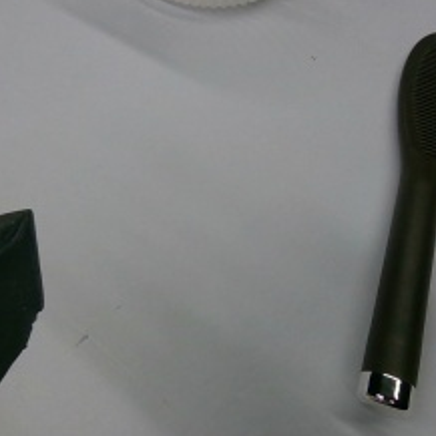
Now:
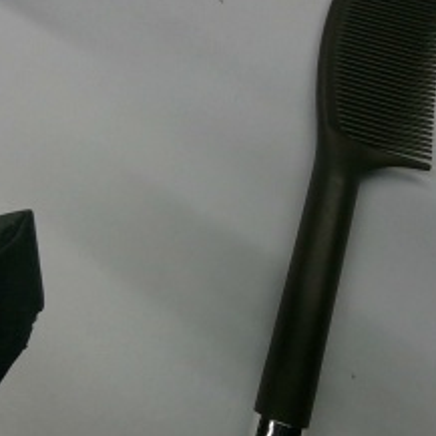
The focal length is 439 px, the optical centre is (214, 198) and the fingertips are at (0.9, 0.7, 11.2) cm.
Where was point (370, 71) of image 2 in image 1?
out of view
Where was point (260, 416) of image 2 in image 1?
[370, 373]
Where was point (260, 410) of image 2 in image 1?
[369, 368]
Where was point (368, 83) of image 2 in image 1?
out of view
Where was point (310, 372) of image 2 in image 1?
[415, 337]
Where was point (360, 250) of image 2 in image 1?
out of view
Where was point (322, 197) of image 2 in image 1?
[411, 198]
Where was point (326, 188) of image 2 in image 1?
[415, 191]
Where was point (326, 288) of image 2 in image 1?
[422, 268]
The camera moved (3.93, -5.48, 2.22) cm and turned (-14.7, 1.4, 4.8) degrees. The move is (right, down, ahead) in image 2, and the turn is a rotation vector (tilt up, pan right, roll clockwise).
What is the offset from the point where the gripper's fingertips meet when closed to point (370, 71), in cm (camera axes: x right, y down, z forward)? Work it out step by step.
In image 1: out of view, so can't triangulate
Depth ≈ 18.0 cm
Right of the camera = (x - centre x) * depth / focal length = (370 - 214) * 18.0 / 439 = 6.4 cm
Down from the camera = (y - centre y) * depth / focal length = (71 - 198) * 18.0 / 439 = -5.2 cm
Offset = (right, down, depth) - fingertips = (6.4, -5.2, 18.0) - (0.9, 0.7, 11.2) = (5.5, -5.9, 6.8) cm
If I closed now, would that point be between the fingertips? no
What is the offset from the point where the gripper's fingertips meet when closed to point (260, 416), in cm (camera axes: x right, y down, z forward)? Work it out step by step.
In image 1: (370, 373)
Lens distortion: small
Corrected for the turn = (370, 373) rotated by (14.7, -1.4, -4.8) degrees = (358, 239)
Parallax in y = 239 - 416 = -177 px
Pixels from centre = 239 - 198 = 41 px
Depth = (focal length * move down - pixels from centre * move ahead) / parallax = (439 * (-5.48) - 41 * 2.22) / (-177) = (-2405.72 - 91.02) / (-177) = -2496.74 / (-177) = 14.1 cm
Right of the camera = (x - centre x) * depth / focal length = (260 - 214) * 14.1 / 439 = 1.5 cm
Down from the camera = (y - centre y) * depth / focal length = (416 - 198) * 14.1 / 439 = 7.0 cm
Offset = (right, down, depth) - fingertips = (1.5, 7.0, 14.1) - (0.9, 0.7, 11.2) = (0.6, 6.3, 2.9) cm
If I closed now, would that point be between the fingertips? no
